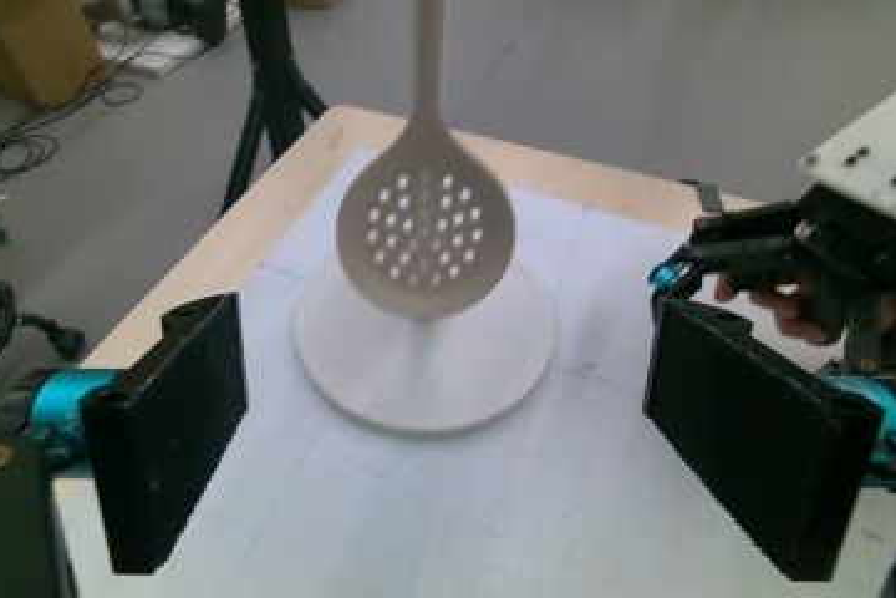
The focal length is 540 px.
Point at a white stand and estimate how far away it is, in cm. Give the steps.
Location: (426, 377)
Opposite edges: (296, 345), (550, 348)
Apparent span = √((550 − 296)² + (348 − 345)²) = 254 px
Physical span ≈ 19.4 cm
Depth = focal length × physical span / apparent span = 540 × 19.4 / 254 = 41.2 cm
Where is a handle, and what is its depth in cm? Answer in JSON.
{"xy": [426, 93], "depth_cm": 26.6}
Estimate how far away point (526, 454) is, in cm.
37.0
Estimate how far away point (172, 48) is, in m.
2.04
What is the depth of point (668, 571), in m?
0.32
